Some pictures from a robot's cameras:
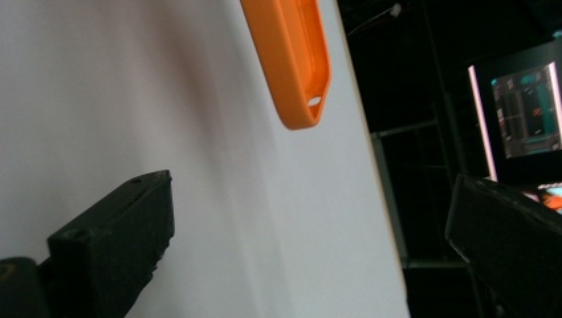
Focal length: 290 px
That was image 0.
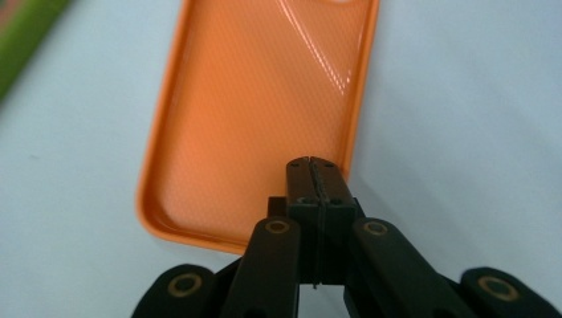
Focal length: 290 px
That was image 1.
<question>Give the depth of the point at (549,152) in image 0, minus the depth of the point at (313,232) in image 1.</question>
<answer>952 mm</answer>
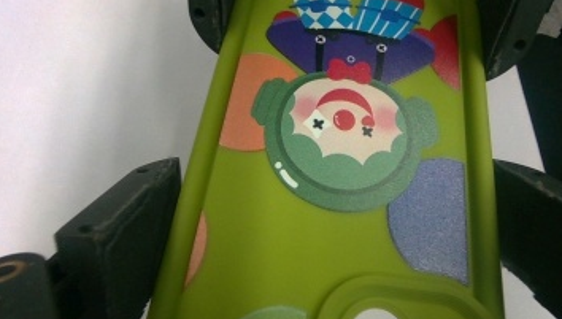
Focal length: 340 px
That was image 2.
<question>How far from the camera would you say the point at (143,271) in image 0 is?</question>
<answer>71 mm</answer>
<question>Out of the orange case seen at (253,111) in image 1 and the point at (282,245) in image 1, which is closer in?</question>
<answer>The point at (282,245) in image 1</answer>
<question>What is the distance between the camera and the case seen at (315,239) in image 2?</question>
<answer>78 mm</answer>
